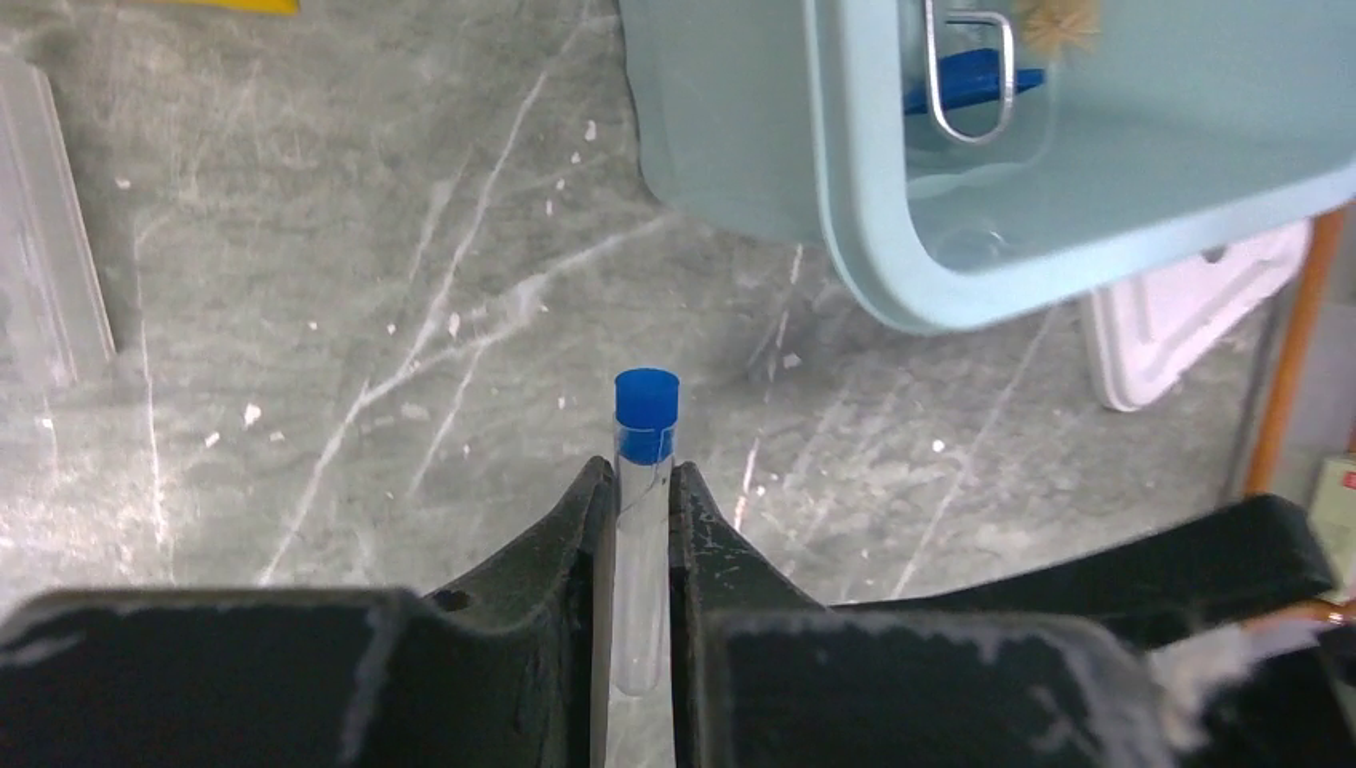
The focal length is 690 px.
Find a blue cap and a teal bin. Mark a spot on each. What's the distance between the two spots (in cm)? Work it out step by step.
Blue cap: at (646, 384), depth ≈ 13.5 cm
Teal bin: at (1174, 148), depth ≈ 24.5 cm
Difference in the image plane ≈ 20.3 cm
Depth difference = 24.5 - 13.5 = 11.0 cm
Distance = sqrt(difference in the image plane^2 + depth difference^2) = sqrt(20.3^2 + 11.0^2) = 23.1 cm
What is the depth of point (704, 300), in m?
0.278
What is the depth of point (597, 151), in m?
0.244
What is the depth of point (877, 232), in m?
0.125
